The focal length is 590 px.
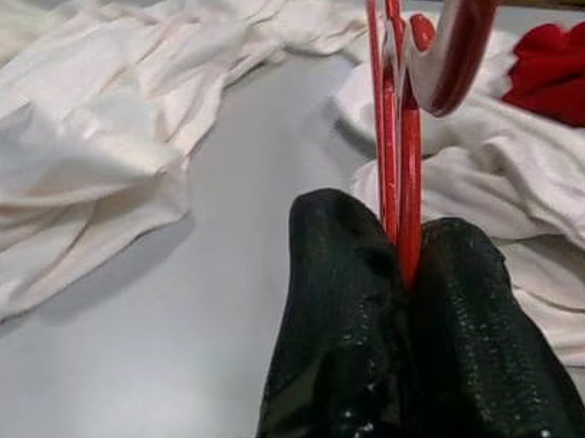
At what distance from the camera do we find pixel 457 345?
0.063m

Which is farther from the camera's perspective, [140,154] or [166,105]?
[166,105]

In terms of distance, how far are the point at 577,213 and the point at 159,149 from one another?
0.223 m

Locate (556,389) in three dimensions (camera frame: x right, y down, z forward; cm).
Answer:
(2.8, 1.8, 5.9)

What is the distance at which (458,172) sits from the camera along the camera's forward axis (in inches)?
11.41

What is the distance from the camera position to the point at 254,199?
332 mm

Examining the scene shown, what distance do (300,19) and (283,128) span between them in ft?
0.601

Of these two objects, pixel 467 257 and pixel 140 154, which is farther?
pixel 140 154

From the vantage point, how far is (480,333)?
6.3cm

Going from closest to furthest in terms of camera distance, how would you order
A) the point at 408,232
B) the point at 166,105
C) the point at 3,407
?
the point at 408,232, the point at 3,407, the point at 166,105

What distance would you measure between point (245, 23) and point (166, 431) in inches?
14.38

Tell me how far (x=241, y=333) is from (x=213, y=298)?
0.024 metres

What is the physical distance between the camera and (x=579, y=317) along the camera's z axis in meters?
0.250

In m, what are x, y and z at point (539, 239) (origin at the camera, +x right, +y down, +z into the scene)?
(0.123, 0.011, 0.279)

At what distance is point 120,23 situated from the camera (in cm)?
49.3

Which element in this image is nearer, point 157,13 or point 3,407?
point 3,407

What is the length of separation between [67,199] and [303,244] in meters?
0.226

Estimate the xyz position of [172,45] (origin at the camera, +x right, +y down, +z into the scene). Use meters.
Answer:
(-0.092, -0.135, 0.455)

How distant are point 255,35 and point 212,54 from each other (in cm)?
5.5

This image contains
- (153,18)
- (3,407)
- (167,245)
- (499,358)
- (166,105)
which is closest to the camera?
(499,358)

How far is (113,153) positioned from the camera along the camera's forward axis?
289mm

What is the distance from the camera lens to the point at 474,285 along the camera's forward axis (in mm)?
70

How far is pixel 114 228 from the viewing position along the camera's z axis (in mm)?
311
